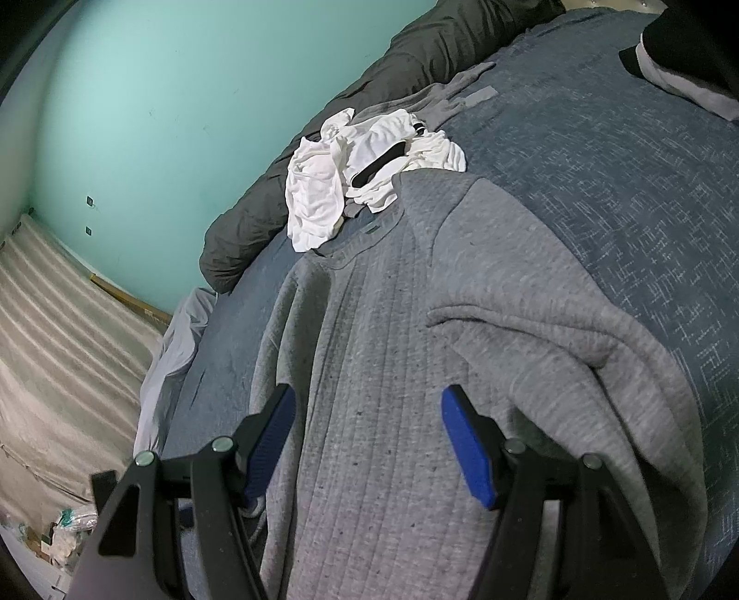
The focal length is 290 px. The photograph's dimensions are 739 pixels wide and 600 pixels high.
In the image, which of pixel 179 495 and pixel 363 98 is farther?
pixel 363 98

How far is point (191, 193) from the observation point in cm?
110.3

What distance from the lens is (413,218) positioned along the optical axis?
0.281 meters

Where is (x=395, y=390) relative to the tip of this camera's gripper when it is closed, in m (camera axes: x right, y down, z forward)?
(0.019, 0.021, 0.092)

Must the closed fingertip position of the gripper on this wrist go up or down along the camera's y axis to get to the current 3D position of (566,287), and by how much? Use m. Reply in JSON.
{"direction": "up", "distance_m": 0.051}

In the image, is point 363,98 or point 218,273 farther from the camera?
point 218,273

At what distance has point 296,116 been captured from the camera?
2.918ft

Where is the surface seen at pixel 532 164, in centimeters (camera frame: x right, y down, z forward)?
(17.5, -16.6, 23.7)

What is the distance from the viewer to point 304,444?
0.250m

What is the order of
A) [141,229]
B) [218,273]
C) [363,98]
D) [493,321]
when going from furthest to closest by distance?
1. [141,229]
2. [218,273]
3. [363,98]
4. [493,321]

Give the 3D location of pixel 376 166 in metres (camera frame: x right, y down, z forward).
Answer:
(0.012, -0.285, 0.483)

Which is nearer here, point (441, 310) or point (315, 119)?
point (441, 310)

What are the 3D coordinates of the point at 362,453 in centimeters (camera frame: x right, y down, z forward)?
(-0.6, 10.6, 20.5)

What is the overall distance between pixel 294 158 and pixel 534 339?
26.18 inches

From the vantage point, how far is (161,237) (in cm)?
126.1

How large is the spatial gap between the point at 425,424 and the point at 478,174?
0.953ft

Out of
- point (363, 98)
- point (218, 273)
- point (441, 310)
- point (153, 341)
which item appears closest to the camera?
point (441, 310)

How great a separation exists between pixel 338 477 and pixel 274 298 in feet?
1.616

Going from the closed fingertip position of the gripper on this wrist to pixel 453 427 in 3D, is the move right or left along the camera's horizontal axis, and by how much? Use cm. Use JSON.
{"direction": "right", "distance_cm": 3.1}

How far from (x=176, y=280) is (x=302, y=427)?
68.23 inches

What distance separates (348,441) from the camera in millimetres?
220

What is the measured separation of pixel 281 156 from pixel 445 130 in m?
0.724

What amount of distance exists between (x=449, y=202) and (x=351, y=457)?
245 millimetres

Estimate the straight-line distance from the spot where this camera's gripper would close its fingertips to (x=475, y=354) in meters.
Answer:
0.073

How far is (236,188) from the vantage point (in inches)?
43.78

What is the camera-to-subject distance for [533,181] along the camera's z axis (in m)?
0.227

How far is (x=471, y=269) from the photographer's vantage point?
16.9 cm
